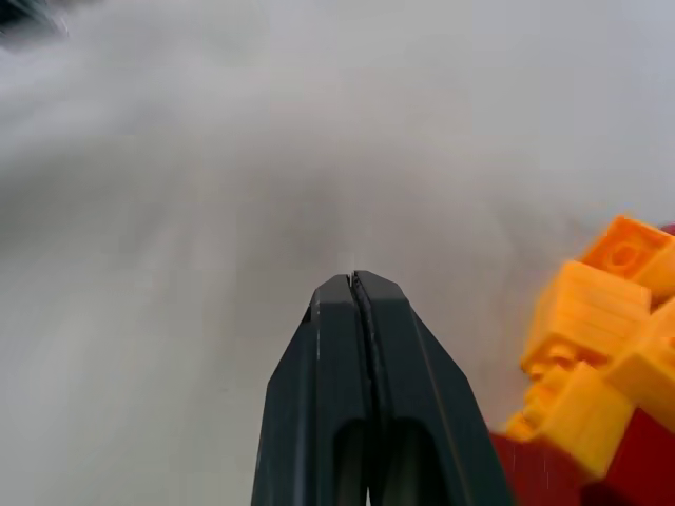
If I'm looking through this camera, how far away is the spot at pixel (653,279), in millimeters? around 150 millimeters
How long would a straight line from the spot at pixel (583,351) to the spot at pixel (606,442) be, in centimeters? around 2.8 centimeters
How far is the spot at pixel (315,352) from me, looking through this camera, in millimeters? around 65 millimeters
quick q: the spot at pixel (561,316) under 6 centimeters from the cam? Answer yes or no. no
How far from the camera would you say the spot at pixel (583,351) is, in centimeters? around 13.4 centimeters
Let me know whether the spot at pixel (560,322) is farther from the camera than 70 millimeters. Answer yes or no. yes
